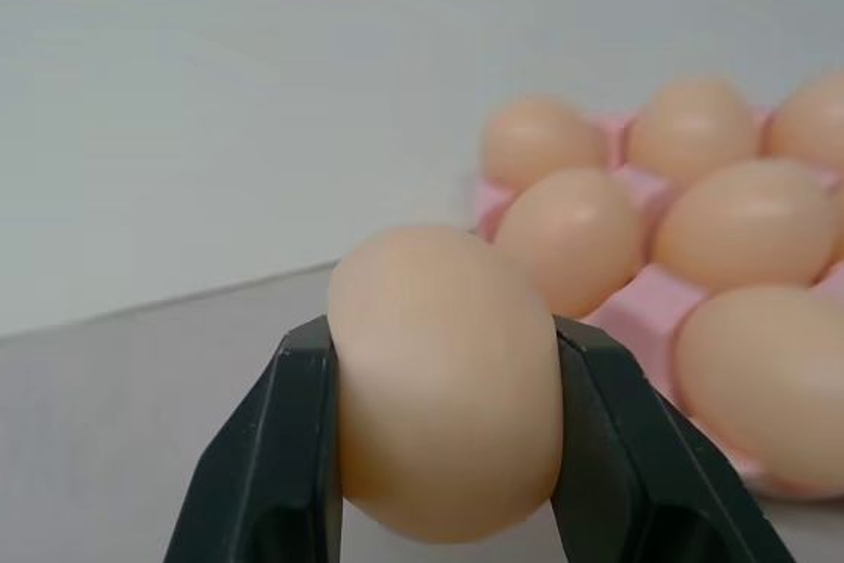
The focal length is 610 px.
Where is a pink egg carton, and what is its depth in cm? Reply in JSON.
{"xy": [646, 311], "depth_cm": 14.9}
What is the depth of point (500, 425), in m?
0.075
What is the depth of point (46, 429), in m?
0.181
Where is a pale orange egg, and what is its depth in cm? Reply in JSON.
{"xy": [697, 126], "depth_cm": 18.3}
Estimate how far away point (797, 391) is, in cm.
11.4
